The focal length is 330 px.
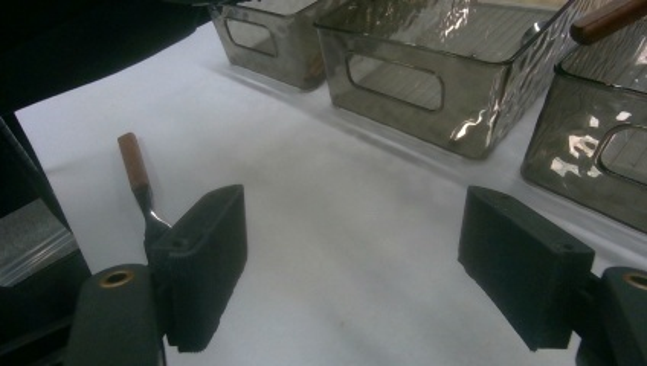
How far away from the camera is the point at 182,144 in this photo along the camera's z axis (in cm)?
31.6

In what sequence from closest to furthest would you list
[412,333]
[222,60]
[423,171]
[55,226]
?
1. [412,333]
2. [423,171]
3. [222,60]
4. [55,226]

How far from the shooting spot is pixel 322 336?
0.17 m

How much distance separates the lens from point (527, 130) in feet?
0.81

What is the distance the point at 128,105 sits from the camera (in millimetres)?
387

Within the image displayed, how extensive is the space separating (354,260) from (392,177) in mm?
71

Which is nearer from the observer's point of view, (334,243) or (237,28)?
(334,243)

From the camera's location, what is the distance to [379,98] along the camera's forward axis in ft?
0.85

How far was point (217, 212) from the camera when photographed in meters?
0.08

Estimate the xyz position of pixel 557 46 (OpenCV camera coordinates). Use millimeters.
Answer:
(168, -98, 236)

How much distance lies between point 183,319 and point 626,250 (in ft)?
0.72

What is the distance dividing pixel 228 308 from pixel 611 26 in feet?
0.78

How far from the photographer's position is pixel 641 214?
0.17m

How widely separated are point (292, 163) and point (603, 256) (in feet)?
0.67

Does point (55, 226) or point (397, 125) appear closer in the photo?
point (397, 125)

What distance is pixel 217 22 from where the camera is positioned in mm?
374

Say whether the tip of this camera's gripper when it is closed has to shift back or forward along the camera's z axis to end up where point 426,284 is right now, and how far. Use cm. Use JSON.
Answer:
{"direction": "forward", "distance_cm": 7.0}

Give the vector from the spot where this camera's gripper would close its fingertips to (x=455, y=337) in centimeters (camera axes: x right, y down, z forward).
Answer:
(5.6, 7.0, 5.0)

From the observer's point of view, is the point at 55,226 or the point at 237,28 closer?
the point at 237,28

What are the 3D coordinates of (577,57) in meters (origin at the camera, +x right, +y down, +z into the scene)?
(0.137, -0.068, 0.178)

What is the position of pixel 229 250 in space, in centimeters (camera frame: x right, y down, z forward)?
(-2.4, 1.7, 8.5)

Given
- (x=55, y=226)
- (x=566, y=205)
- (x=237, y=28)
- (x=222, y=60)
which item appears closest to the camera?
(x=566, y=205)

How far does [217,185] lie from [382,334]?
170 mm

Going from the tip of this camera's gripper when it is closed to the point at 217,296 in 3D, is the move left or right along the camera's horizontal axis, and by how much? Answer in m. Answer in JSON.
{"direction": "left", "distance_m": 0.033}

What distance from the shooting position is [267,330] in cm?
18.1

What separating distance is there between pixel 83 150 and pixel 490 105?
0.38 meters

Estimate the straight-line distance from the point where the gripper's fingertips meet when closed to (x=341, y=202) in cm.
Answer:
12.1
